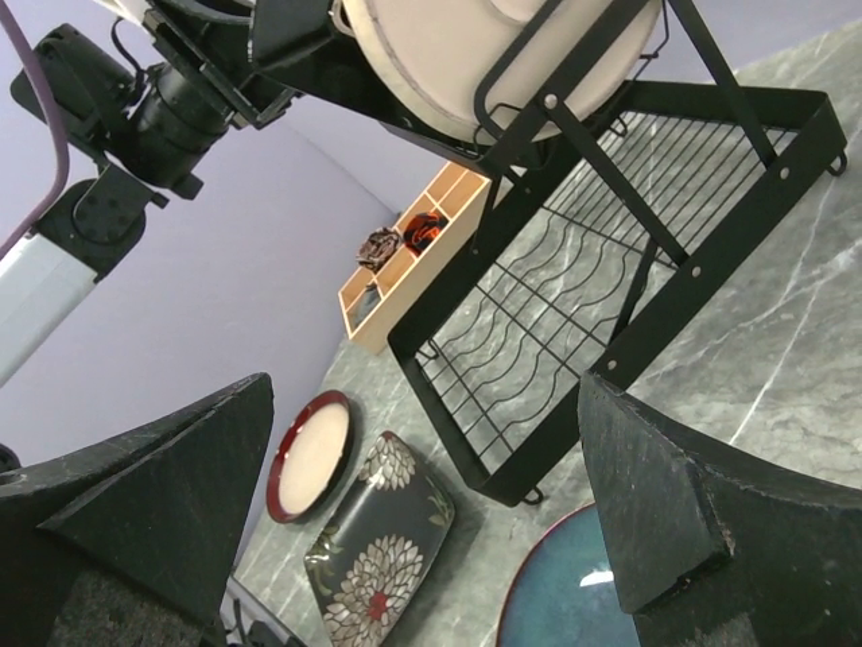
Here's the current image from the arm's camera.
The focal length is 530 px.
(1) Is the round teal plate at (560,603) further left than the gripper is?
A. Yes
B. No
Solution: B
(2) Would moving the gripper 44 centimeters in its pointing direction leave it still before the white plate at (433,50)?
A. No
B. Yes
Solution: A
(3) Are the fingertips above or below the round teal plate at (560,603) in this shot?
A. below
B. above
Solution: B
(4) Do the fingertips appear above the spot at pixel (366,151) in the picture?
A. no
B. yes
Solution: A
